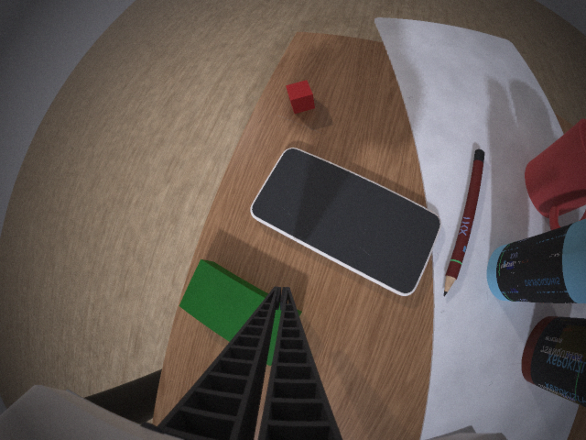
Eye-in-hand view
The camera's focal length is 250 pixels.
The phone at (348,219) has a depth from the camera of eighteen centimetres.
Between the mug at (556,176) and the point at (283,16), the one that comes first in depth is the mug at (556,176).
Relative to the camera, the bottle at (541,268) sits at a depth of nine centimetres.
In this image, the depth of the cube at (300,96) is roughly twenty-one centimetres.
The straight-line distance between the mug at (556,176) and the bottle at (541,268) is ten centimetres.
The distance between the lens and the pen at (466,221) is seventeen centimetres.
